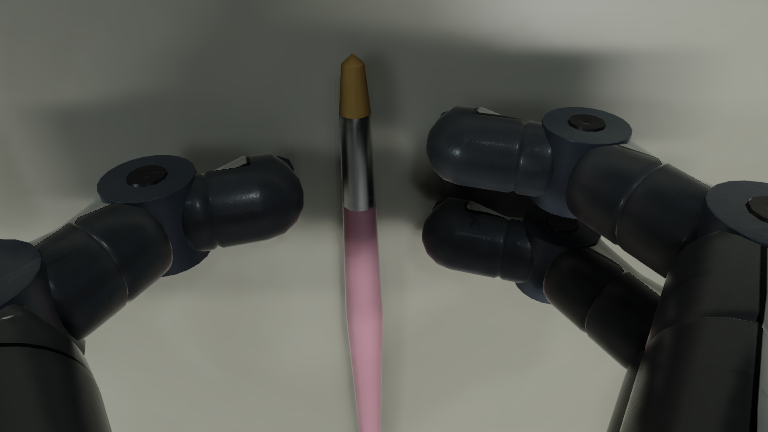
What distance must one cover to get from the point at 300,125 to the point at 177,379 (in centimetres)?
9.8

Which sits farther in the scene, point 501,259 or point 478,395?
point 478,395

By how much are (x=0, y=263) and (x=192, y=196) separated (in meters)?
0.03

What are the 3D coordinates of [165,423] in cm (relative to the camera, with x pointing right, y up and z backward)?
(-7.4, -7.0, -17.4)

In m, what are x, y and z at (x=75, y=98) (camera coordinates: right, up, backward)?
(-0.064, 0.024, -0.107)

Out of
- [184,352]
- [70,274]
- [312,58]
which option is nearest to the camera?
[70,274]

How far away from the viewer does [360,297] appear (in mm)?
129

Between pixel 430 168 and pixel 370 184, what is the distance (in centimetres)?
1.5

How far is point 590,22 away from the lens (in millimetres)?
99

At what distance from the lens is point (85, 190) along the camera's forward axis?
0.12m

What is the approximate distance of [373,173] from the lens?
0.11 metres

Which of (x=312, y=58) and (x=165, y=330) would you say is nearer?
(x=312, y=58)

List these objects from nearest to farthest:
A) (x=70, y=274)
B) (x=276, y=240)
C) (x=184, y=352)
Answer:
(x=70, y=274), (x=276, y=240), (x=184, y=352)

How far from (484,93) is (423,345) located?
0.259 ft

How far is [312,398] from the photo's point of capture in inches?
6.58

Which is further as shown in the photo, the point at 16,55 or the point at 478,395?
the point at 478,395

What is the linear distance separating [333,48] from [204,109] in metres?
0.03

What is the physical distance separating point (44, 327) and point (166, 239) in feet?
0.09

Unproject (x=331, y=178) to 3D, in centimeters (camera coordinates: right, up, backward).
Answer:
(-1.2, 0.9, -11.9)

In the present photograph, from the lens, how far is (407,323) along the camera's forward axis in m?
0.15

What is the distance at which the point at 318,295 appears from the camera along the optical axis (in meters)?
0.14

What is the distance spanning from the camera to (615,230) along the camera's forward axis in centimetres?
8.7

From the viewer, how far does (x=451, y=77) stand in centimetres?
10.5
